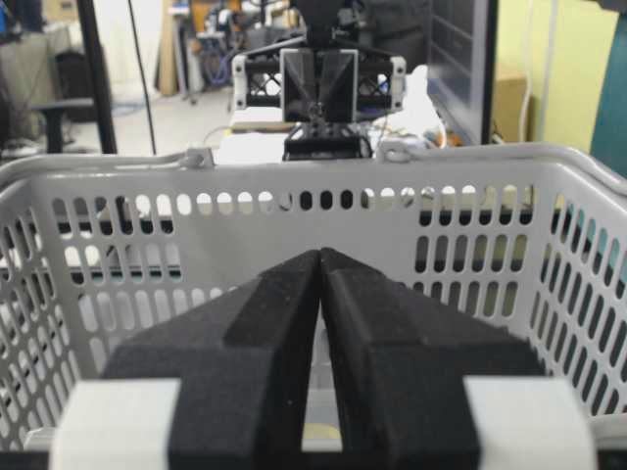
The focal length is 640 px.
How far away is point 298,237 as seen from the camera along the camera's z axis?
16.43 inches

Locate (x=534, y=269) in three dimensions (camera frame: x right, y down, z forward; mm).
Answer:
(149, 17, 422)

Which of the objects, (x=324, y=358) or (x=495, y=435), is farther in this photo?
(x=324, y=358)

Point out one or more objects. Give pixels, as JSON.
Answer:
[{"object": "dark monitor", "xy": [459, 59]}, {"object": "pale floor", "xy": [171, 121]}, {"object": "yellow-green wall", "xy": [573, 73]}]

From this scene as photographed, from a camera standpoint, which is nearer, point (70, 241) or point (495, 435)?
point (495, 435)

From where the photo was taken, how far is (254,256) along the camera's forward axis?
0.422 metres

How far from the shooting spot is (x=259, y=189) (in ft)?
1.294

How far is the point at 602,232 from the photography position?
0.358 m

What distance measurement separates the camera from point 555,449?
0.077m

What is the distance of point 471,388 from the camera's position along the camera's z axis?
0.079m

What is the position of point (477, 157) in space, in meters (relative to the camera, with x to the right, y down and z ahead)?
(0.102, -0.053, 0.389)

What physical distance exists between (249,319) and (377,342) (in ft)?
0.071

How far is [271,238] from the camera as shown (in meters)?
0.417

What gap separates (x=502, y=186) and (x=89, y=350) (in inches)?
11.69

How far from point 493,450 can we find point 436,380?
0.011 meters

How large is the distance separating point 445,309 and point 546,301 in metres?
0.343

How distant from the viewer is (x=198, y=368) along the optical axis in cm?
8.2
